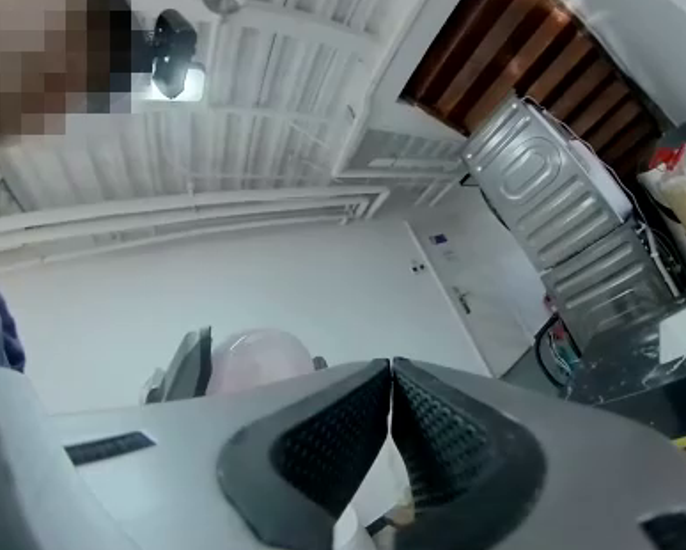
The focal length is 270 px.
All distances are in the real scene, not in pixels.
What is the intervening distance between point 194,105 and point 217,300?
133.6cm

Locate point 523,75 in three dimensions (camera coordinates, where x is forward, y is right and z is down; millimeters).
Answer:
(1264, 1244, -1383)

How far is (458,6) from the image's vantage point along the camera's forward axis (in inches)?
41.84

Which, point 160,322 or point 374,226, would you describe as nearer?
point 160,322

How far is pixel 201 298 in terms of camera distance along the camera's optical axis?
195.8cm

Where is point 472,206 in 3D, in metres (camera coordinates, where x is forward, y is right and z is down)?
(3.217, 1.730, -0.886)

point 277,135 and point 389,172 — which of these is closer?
point 277,135

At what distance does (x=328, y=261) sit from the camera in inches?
96.48

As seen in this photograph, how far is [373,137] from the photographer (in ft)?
7.015

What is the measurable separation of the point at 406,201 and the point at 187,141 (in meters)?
2.465

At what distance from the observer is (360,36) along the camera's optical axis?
1159mm

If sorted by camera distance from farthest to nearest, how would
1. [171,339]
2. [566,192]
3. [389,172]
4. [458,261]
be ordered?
1. [458,261]
2. [389,172]
3. [171,339]
4. [566,192]

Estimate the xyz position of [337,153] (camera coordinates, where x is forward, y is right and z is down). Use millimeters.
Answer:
(2046, -68, -983)

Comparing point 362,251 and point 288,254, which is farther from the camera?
point 362,251

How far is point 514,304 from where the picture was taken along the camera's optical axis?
9.978ft

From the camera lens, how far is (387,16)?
1115mm

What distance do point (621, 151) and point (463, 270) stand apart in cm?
214.2

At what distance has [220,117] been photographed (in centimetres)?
153.8

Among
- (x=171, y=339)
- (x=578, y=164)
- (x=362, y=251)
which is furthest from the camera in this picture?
(x=362, y=251)

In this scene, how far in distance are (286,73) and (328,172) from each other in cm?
100.1

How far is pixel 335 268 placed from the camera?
244.9cm

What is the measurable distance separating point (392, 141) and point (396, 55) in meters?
1.045

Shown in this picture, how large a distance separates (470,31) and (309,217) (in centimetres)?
200.8
